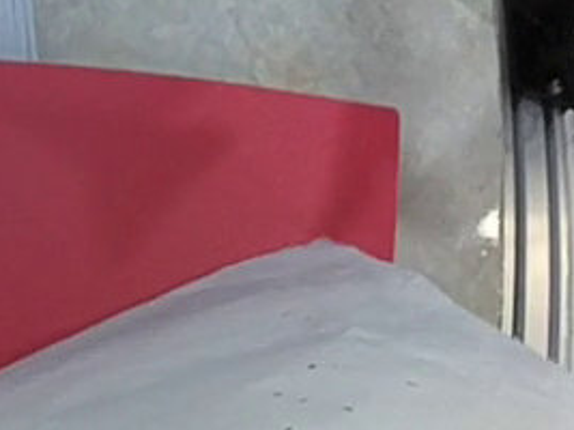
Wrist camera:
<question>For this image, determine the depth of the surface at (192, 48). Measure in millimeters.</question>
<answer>That's 510 mm.</answer>
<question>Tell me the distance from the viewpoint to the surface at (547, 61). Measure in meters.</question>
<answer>Around 0.580 m.</answer>
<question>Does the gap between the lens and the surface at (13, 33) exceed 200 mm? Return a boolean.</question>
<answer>True</answer>
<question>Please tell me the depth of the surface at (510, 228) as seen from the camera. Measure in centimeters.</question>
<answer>The depth is 50.9 cm.</answer>
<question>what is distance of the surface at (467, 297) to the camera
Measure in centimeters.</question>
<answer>Maybe 47.5 cm.</answer>
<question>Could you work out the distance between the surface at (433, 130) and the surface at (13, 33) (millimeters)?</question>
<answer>I'd say 306 mm.</answer>
